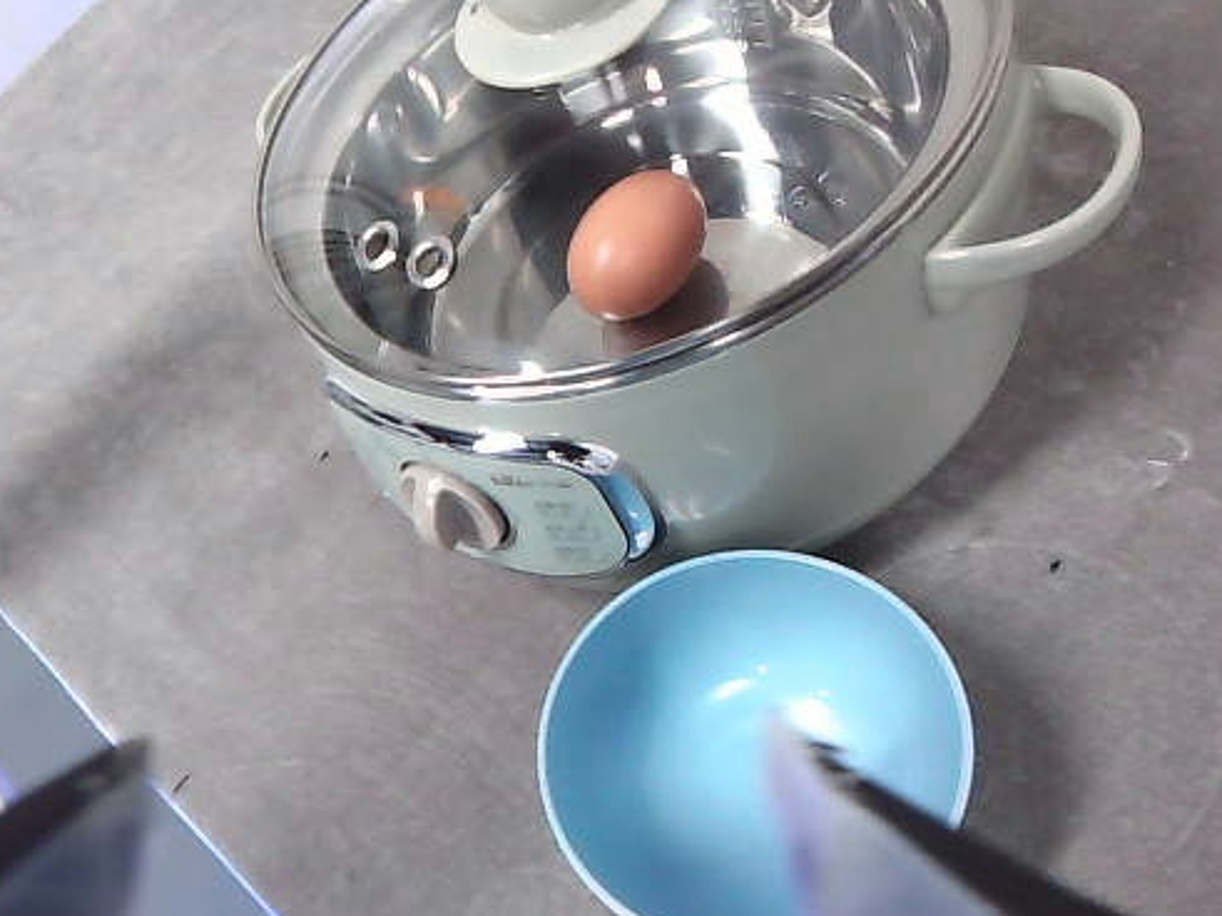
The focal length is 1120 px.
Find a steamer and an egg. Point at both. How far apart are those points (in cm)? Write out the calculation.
Steamer: pixel (825, 426), depth ≈ 32.1 cm
Egg: pixel (633, 245), depth ≈ 38.7 cm
Offset across the image ≈ 8.3 cm
Depth offset = 38.7 - 32.1 = 6.6 cm
Distance = √(offset across the image² + depth offset²) = √(8.3² + 6.6²) = 10.6 cm
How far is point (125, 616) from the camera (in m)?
0.510
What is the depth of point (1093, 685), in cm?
34.2
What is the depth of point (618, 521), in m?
0.335
